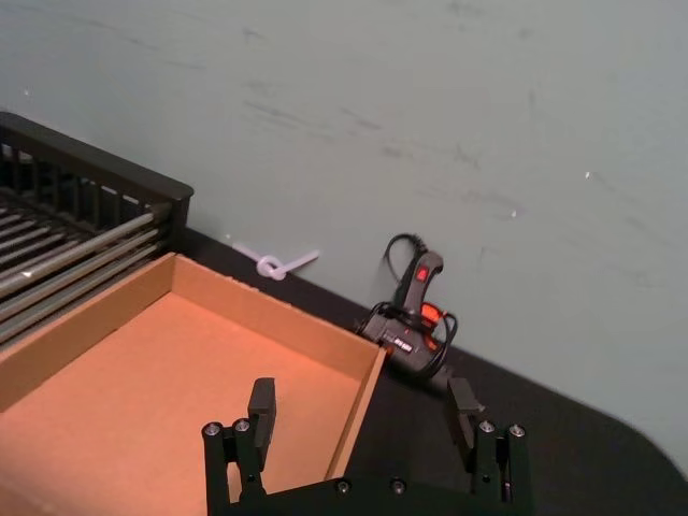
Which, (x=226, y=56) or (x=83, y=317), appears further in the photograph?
(x=226, y=56)

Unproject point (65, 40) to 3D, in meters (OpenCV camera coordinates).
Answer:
(-0.296, -0.236, 0.441)

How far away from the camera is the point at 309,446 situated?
283mm

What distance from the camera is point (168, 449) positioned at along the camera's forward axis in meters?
0.253

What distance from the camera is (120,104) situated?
1.468 ft

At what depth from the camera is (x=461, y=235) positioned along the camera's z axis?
1.245 feet

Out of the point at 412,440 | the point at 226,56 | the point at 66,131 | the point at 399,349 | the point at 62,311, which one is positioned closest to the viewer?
the point at 62,311

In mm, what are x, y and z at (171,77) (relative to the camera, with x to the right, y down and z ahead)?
(-173, -184, 414)

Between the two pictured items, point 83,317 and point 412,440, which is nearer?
point 83,317

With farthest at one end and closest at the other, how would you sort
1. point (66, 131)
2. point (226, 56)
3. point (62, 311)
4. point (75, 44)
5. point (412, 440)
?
point (66, 131) → point (75, 44) → point (226, 56) → point (412, 440) → point (62, 311)

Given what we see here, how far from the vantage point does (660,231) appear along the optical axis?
32.8 cm

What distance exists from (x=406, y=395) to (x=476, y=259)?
0.136m

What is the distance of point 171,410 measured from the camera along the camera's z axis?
27.7cm

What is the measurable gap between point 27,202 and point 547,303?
49.1 cm

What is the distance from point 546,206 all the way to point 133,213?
35.6cm

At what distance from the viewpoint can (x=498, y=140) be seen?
34.0 cm

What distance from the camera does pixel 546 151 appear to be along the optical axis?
1.088 feet

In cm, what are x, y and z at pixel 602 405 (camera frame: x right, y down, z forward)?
(24.6, 13.6, 40.3)

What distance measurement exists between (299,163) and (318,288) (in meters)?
0.130

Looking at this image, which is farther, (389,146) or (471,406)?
(389,146)

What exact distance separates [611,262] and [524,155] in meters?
0.117

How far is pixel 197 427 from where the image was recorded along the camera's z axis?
272 mm

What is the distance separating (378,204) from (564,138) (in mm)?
160
